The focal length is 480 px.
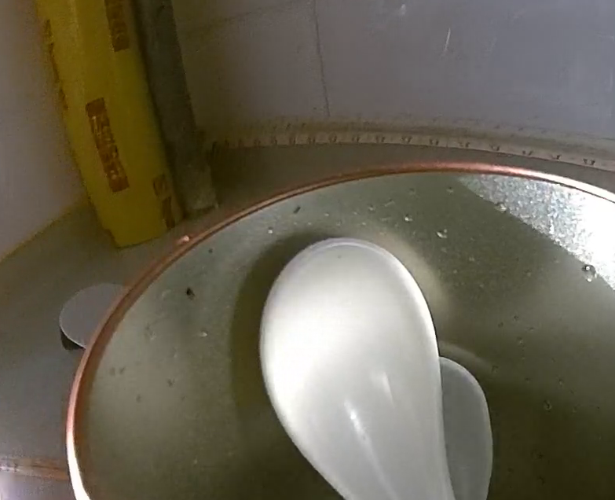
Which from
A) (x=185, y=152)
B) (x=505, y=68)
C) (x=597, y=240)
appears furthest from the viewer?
(x=185, y=152)

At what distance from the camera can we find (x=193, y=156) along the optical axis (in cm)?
47.9

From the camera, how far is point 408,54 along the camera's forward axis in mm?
394

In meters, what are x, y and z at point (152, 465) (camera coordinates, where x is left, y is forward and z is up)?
(0.029, 0.078, -0.036)

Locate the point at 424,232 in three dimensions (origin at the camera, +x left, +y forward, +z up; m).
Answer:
(-0.026, 0.108, 0.004)

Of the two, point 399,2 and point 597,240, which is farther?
point 399,2

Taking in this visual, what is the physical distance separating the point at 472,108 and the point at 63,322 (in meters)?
0.36

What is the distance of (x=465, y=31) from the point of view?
0.35 meters

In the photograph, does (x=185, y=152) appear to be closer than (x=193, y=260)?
No

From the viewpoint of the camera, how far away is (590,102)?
0.31 m

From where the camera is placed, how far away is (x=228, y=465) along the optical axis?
99 millimetres

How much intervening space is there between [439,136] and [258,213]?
1.075 feet

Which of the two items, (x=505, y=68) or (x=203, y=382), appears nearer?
(x=203, y=382)

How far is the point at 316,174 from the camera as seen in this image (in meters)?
0.49

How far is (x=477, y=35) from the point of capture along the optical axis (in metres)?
0.35

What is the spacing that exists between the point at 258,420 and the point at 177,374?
25mm

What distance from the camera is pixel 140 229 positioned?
46.9 cm

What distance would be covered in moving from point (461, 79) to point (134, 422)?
374mm

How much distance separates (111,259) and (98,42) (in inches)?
8.30

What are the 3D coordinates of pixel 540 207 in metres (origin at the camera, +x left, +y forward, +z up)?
(-0.048, 0.094, 0.011)

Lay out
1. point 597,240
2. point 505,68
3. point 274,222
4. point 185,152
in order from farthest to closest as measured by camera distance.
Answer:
1. point 185,152
2. point 505,68
3. point 274,222
4. point 597,240

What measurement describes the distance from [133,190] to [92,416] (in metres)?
0.42

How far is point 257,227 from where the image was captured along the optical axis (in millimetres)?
107
